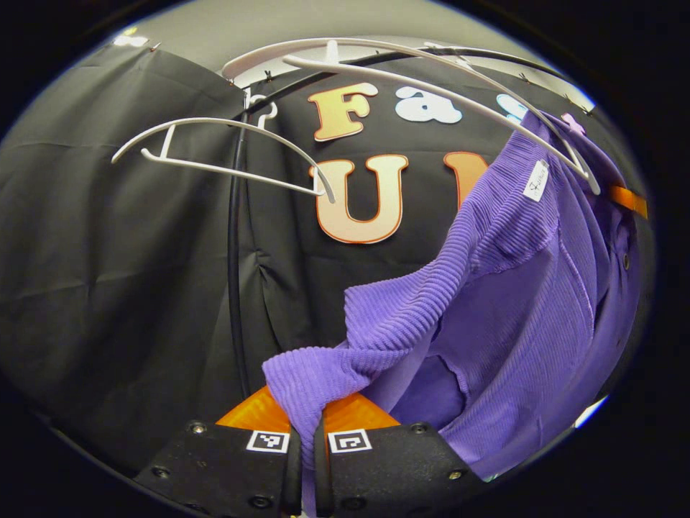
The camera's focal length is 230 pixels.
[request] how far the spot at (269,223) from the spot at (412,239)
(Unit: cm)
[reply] 50.3 cm
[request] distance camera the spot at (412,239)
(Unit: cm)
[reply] 64.4 cm
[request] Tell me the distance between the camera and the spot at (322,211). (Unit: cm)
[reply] 74.5 cm
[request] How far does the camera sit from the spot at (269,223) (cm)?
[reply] 80.0 cm
